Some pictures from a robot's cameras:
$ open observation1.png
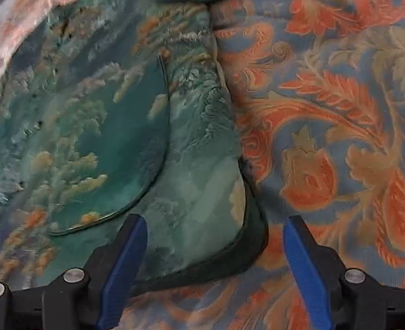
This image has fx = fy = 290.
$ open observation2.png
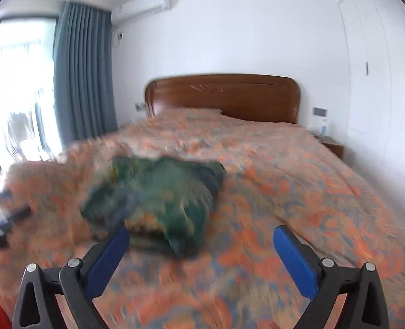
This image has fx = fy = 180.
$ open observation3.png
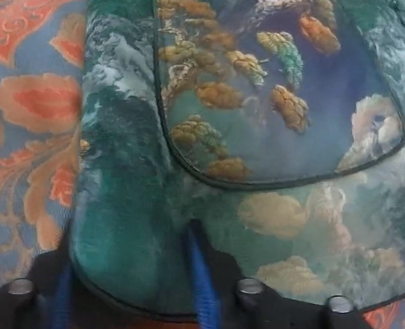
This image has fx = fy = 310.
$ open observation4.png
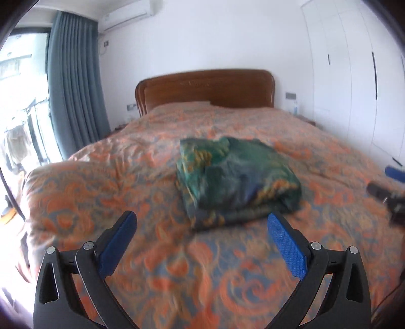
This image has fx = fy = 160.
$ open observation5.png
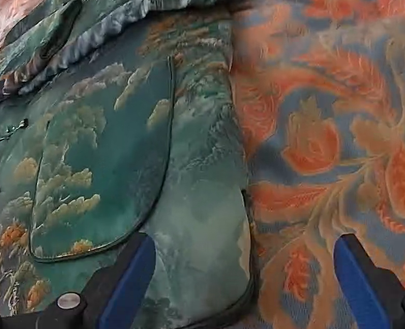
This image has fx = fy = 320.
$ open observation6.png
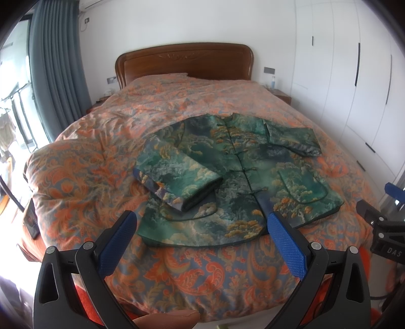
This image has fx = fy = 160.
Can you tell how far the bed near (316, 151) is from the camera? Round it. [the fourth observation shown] 54cm
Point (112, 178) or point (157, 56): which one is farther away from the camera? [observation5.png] point (157, 56)
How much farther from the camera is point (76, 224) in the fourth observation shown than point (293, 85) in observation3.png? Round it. 10cm
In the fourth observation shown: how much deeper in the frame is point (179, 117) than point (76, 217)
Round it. 114cm
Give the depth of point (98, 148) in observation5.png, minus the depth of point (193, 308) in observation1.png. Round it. 7cm
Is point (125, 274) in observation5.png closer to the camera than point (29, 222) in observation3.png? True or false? true
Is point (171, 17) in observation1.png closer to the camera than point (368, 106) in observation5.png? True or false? false
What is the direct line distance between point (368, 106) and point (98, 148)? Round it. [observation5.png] 19cm
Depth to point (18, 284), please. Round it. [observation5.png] 20cm
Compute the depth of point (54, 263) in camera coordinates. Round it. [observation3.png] 9cm
